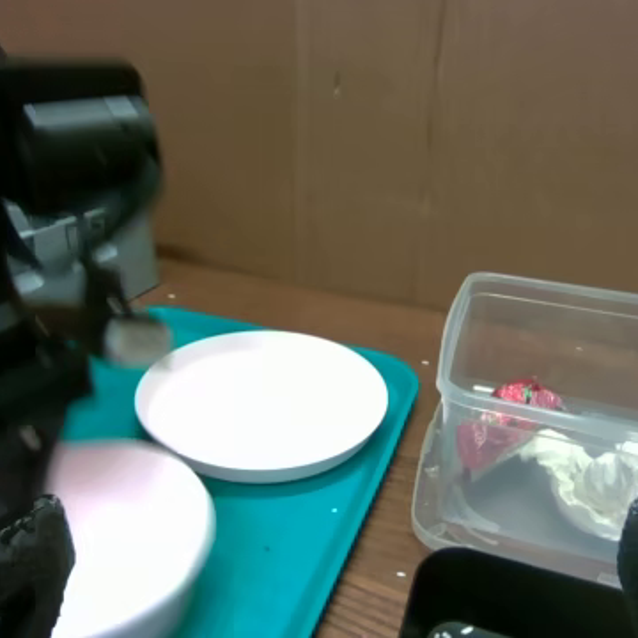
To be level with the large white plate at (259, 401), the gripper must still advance 30cm.
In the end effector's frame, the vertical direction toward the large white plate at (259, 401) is down.
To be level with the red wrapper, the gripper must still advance 18cm.
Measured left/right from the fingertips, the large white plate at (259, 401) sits 7cm to the left.
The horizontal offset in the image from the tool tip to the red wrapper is 8cm to the right.
